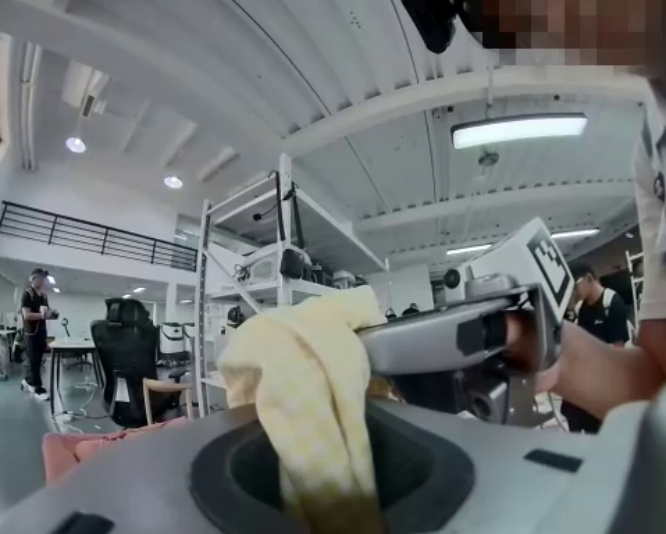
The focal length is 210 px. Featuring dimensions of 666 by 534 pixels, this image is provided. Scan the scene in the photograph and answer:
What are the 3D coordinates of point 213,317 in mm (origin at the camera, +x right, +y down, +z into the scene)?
(-3274, 1351, 5123)

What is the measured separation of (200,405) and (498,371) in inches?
48.70

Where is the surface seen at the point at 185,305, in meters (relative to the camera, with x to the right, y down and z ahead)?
(-5.026, 1.228, 6.140)

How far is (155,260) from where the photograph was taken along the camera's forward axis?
5167 millimetres

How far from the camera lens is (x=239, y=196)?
97.1 cm

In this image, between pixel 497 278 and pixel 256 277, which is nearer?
pixel 497 278

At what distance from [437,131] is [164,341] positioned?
6.841m

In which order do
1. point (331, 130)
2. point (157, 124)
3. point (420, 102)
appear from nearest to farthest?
point (420, 102) < point (331, 130) < point (157, 124)

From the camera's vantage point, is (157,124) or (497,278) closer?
(497,278)

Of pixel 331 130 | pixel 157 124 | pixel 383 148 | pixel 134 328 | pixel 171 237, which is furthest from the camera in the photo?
pixel 171 237

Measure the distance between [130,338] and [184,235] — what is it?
21.980 feet

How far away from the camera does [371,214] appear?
10.749ft

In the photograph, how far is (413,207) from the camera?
10.079 feet

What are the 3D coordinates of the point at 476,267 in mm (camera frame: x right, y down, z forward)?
(125, -1, 166)

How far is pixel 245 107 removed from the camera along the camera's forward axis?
4.383 ft

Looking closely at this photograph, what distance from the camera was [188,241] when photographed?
637.5cm

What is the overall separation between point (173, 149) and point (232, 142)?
5.680m

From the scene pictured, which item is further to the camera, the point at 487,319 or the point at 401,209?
the point at 401,209

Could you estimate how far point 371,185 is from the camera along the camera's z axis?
254.2cm

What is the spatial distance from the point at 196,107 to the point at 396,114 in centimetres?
138.1

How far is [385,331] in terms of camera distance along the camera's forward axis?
0.104 meters

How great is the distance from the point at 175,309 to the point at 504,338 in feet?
24.616

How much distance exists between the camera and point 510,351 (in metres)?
0.115
